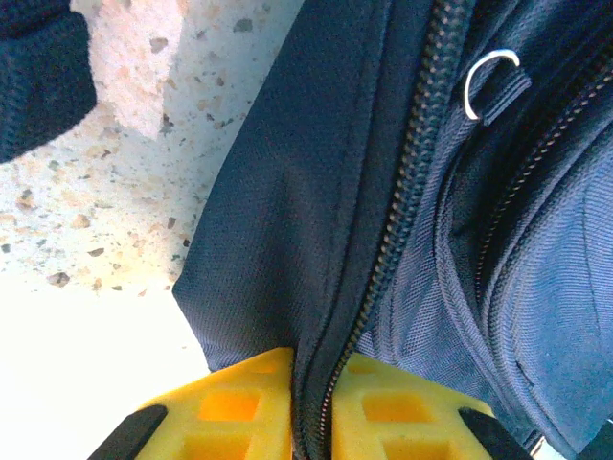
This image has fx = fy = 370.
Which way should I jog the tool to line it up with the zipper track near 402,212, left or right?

right

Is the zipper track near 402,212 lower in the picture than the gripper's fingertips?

no

